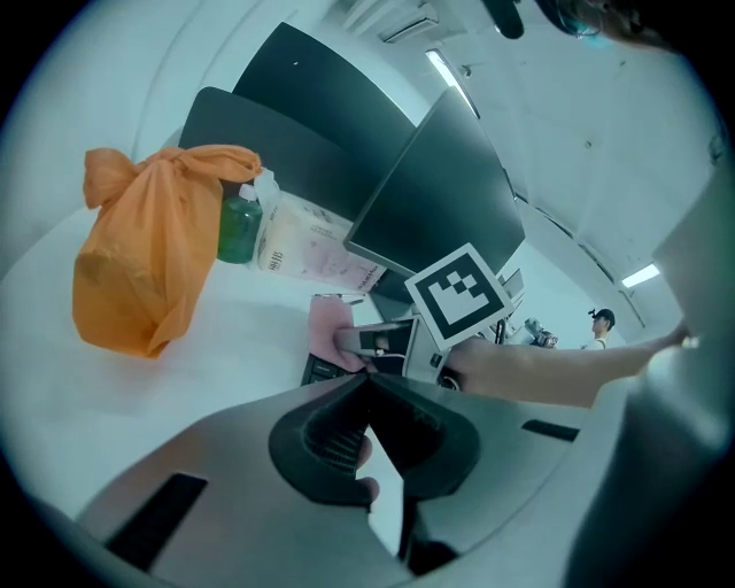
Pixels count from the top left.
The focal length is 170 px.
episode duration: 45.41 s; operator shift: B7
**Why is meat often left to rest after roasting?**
So it keeps more of its juices

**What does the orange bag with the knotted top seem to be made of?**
It seems to be made of thin plastic.

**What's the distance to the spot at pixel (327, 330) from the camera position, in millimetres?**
216 millimeters

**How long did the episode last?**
The episode lasted 45.41 s.

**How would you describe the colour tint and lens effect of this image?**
The image has a cool teal tint and strong fisheye distortion, with dark corners.

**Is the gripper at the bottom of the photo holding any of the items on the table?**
No, its dark jaws don't appear to be holding any of the items on the table.

